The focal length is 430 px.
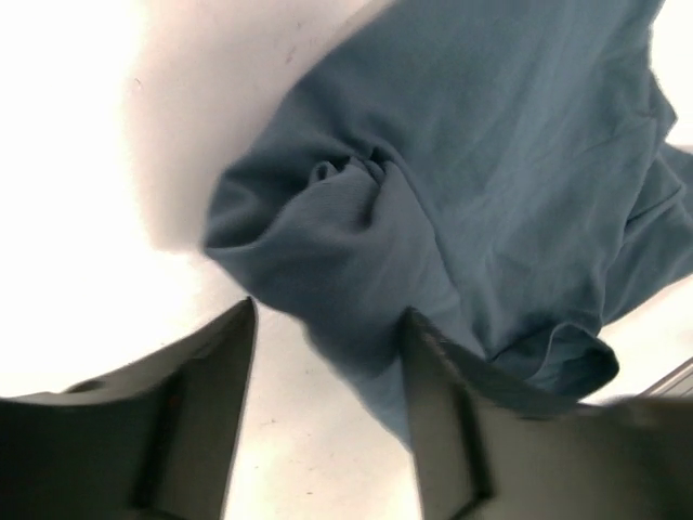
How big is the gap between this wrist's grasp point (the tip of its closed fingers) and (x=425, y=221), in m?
0.050

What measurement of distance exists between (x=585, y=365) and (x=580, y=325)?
0.104 feet

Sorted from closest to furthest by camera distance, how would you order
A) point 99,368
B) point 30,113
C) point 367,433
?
point 30,113
point 99,368
point 367,433

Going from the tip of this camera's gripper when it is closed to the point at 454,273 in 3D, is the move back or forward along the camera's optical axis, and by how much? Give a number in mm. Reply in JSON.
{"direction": "forward", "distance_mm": 43}

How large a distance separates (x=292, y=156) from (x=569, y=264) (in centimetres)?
16.2

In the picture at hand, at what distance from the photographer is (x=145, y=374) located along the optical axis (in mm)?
83

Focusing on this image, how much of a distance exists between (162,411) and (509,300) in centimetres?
19.0

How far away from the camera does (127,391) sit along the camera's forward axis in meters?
0.071

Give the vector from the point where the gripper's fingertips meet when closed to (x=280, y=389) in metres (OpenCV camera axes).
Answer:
(-0.027, 0.047, 0.068)

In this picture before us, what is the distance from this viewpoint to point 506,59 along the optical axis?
0.497 feet

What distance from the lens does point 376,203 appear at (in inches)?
5.63

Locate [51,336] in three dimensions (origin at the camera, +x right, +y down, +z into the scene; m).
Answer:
(-0.113, 0.028, 0.161)

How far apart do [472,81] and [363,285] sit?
8.4 cm

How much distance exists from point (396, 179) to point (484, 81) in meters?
0.048

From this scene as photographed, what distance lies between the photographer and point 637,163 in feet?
0.647

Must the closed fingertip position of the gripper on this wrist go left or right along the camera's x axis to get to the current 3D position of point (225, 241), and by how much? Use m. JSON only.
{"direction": "left", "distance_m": 0.034}

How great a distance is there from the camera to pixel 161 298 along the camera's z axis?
0.559 feet

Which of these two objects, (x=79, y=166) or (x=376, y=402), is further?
(x=376, y=402)

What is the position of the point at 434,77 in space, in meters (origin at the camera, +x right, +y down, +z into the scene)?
(0.032, -0.065, 0.148)

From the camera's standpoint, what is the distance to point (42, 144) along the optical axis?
131mm

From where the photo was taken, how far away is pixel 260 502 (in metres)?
0.256

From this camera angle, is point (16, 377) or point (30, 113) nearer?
point (30, 113)

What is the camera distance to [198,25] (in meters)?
0.131

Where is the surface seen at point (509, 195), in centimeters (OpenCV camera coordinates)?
(7.3, -3.0, 18.8)

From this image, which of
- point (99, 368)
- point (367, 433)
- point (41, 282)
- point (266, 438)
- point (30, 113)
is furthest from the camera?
point (367, 433)

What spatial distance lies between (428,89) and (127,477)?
0.142 metres

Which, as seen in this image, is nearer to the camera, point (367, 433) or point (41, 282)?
point (41, 282)
